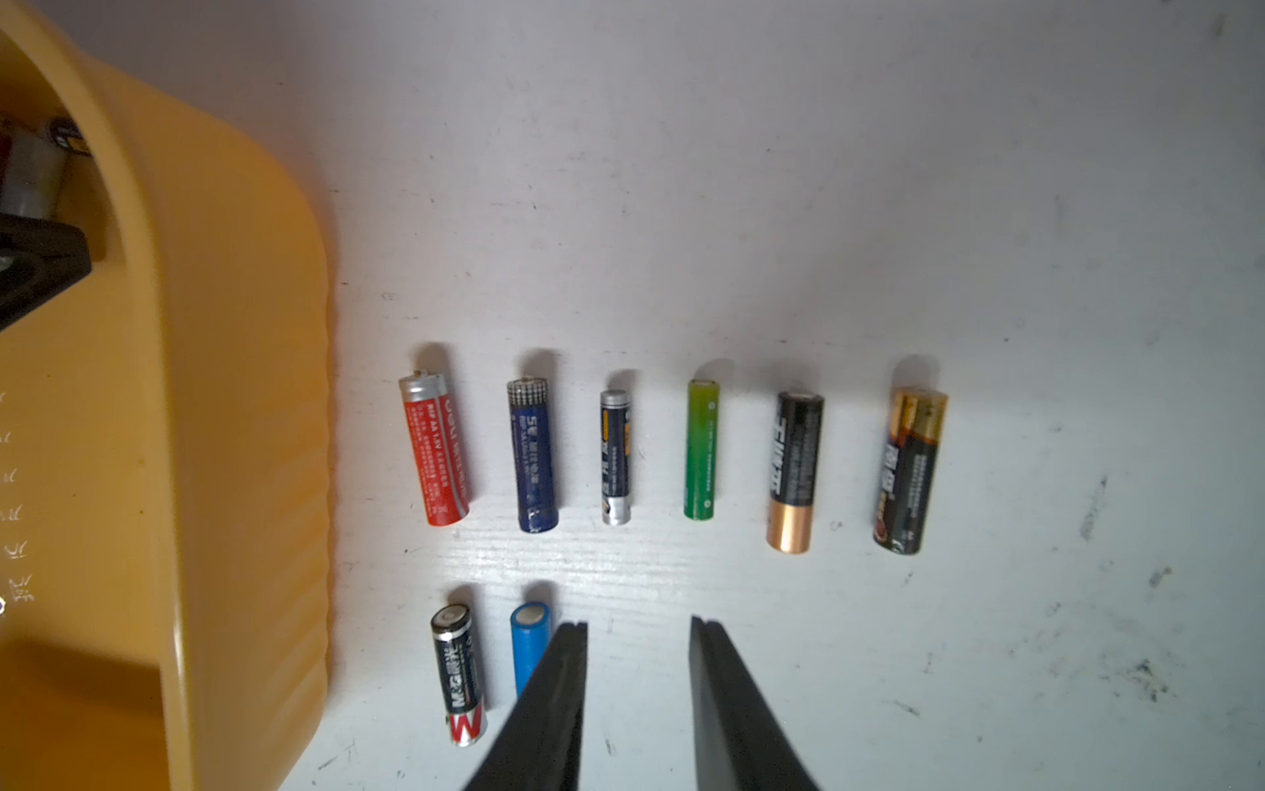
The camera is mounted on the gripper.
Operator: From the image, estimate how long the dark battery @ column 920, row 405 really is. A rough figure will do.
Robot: 5 centimeters
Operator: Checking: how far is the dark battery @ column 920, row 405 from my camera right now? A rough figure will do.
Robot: 13 centimeters
